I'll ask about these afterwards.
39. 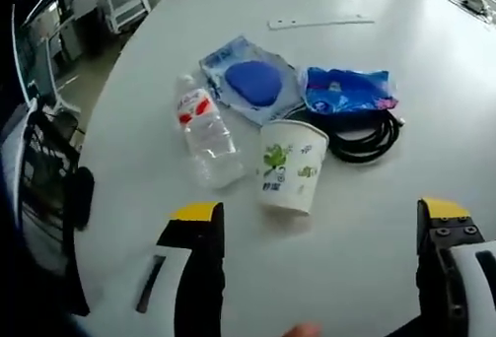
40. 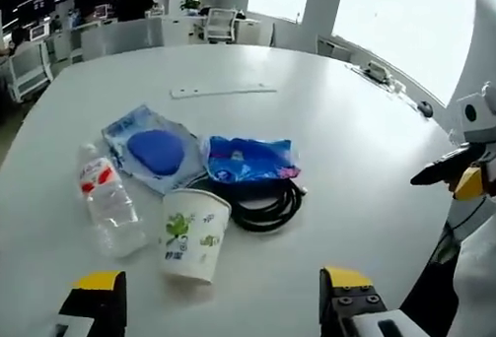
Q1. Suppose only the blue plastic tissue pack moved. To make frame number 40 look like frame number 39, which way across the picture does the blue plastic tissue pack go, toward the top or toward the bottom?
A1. toward the top

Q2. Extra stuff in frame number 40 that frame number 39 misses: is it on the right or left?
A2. right

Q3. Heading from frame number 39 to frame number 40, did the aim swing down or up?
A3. up

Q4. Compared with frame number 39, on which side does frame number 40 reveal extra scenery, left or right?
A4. right

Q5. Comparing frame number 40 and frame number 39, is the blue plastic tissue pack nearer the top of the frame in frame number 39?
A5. yes

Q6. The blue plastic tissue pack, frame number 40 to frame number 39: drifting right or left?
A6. right

